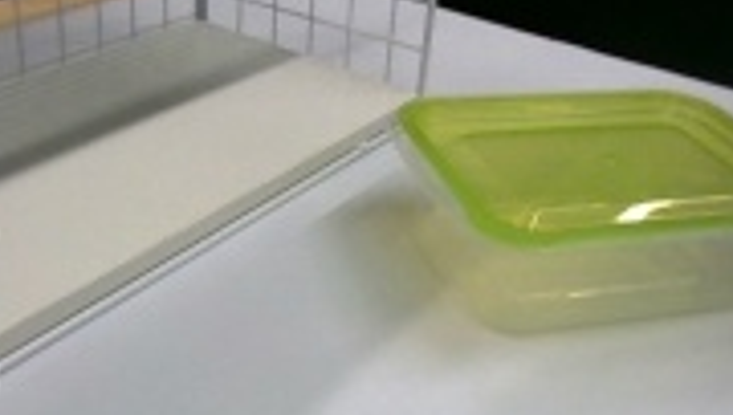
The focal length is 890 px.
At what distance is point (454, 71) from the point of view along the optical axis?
53.8cm

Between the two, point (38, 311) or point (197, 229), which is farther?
point (197, 229)

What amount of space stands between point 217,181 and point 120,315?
0.079 meters

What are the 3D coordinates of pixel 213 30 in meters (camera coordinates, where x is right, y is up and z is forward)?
(-0.090, 0.104, 0.514)

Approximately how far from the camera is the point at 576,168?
346 millimetres

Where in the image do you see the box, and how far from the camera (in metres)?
(612, 197), 0.325 metres

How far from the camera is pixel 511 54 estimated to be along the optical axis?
57.2 centimetres

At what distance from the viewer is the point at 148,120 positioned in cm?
40.5

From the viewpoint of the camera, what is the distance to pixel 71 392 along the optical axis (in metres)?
0.272

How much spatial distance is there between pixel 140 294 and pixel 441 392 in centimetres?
11.4

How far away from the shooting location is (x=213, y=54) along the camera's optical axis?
0.482 m

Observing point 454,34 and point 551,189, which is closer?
point 551,189

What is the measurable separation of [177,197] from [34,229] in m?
0.057

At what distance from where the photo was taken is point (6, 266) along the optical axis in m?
0.299

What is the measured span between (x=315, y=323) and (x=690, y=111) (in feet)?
0.645

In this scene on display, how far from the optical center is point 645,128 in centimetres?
39.1

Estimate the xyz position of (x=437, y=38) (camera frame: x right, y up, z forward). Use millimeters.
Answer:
(46, 111, 582)

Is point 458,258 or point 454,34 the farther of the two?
point 454,34
